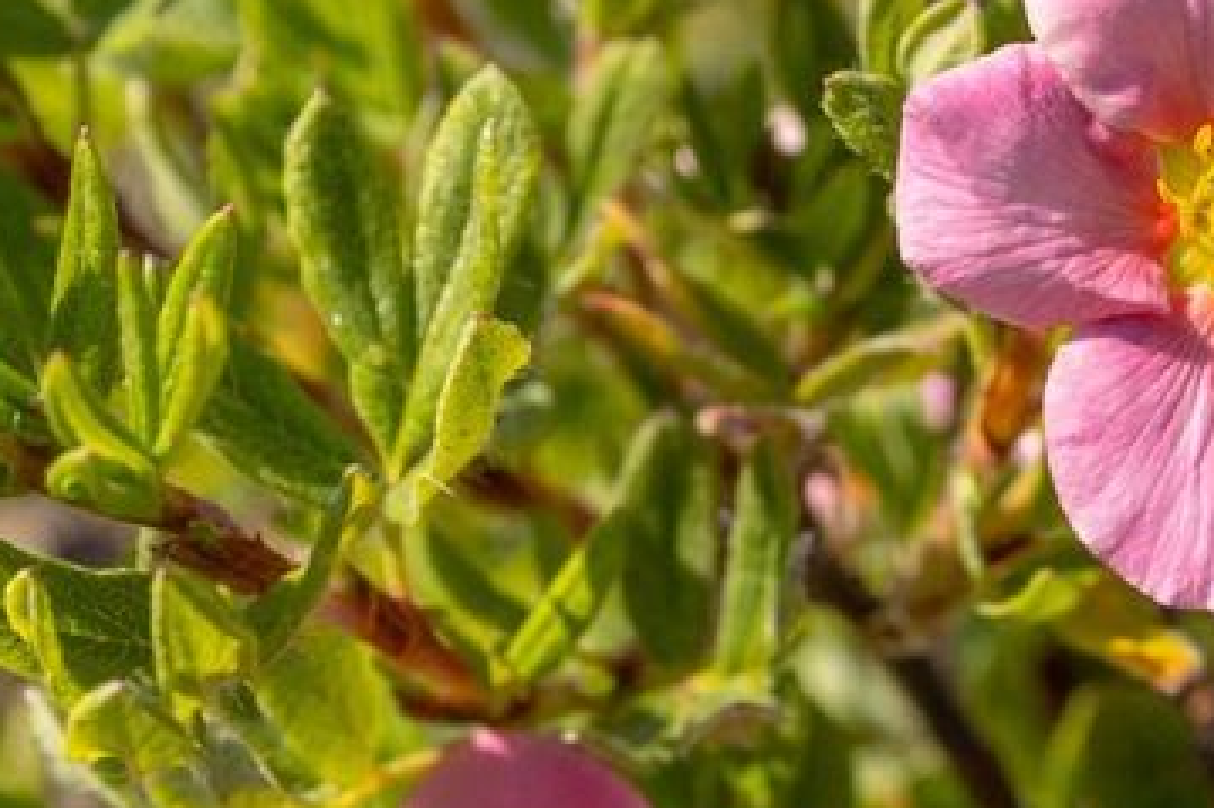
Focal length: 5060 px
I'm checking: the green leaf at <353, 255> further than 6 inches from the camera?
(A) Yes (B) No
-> (A) Yes
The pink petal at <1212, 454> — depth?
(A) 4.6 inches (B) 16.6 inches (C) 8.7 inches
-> (C) 8.7 inches
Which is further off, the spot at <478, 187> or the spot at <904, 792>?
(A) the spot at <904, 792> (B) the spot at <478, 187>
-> (A) the spot at <904, 792>
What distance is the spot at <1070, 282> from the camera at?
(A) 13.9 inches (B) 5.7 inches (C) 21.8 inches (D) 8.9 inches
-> (D) 8.9 inches
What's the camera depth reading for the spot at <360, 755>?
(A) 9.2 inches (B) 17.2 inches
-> (A) 9.2 inches
